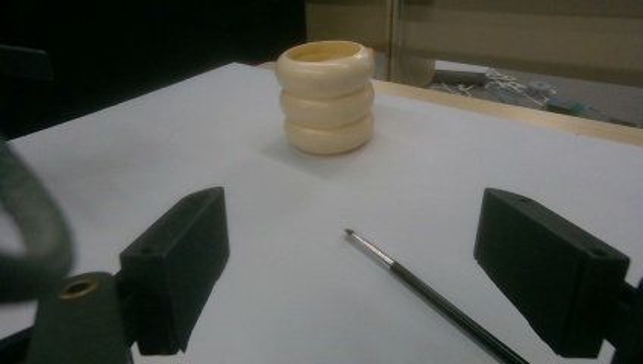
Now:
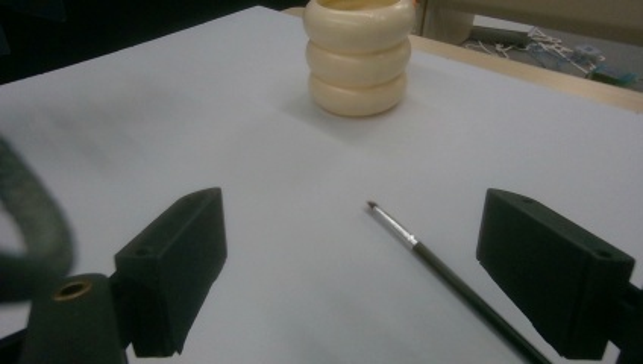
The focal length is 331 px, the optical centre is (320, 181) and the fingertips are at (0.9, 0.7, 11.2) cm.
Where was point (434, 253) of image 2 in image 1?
[411, 271]
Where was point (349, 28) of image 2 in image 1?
[317, 76]
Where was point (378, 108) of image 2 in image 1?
[350, 145]
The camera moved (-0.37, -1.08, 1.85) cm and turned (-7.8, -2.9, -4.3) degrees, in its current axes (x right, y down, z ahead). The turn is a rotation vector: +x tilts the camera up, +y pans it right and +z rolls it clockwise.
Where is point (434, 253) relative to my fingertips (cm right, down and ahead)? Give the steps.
Match in image 1: (411, 271)
Lens distortion: small
Corrected for the turn = (411, 271) rotated by (7.8, 2.9, 4.3) degrees = (421, 232)
Shift in y = 232 - 253 = -21 px
Pixels from centre = 232 - 181 = 51 px
Depth = (focal length × move down - pixels from centre × move ahead) / shift = (331 × (-1.08) - 51 × 1.85) / (-21) = (-357.48 - 94.35) / (-21) = -451.83 / (-21) = 21.5 cm
Right of the camera = (x - centre x) × depth / focal length = (434 - 320) × 21.5 / 331 = 7.4 cm
Down from the camera = (y - centre y) × depth / focal length = (253 - 181) × 21.5 / 331 = 4.7 cm
Offset = (right, down, depth) - fingertips = (7.4, 4.7, 21.5) - (0.9, 0.7, 11.2) = (6.5, 4.0, 10.3) cm
Is that point where the fingertips would close? no
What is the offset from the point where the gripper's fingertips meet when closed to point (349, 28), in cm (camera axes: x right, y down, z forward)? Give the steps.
Match in image 1: (317, 76)
Lens distortion: small
Corrected for the turn = (317, 76) rotated by (7.8, 2.9, 4.3) degrees = (344, 24)
Shift in x = 344 - 349 = -5 px, too small to triangulate
Estimated depth ≈ 27.4 cm
Right of the camera = (x - centre x) × depth / focal length = (349 - 320) × 27.4 / 331 = 2.4 cm
Down from the camera = (y - centre y) × depth / focal length = (28 - 181) × 27.4 / 331 = -12.7 cm
Offset = (right, down, depth) - fingertips = (2.4, -12.7, 27.4) - (0.9, 0.7, 11.2) = (1.5, -13.4, 16.2) cm
Is that point where the fingertips would close? no
